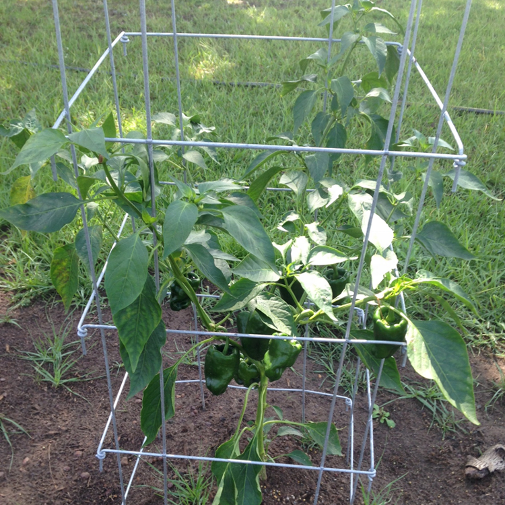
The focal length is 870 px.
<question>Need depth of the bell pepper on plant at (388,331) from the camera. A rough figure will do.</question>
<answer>1.3 metres</answer>
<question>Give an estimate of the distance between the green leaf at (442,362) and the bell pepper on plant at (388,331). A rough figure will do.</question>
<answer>0.1 metres</answer>
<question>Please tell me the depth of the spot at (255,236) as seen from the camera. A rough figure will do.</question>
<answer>1.3 metres</answer>
